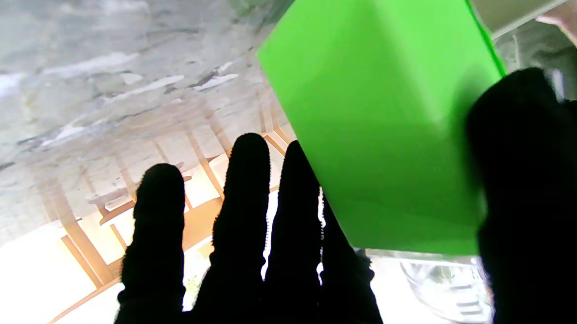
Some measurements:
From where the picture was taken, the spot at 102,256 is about 402 millimetres away.
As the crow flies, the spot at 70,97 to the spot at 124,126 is 51 millimetres.
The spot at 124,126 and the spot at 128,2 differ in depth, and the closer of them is the spot at 128,2.
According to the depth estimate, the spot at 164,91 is 122 millimetres from the camera.
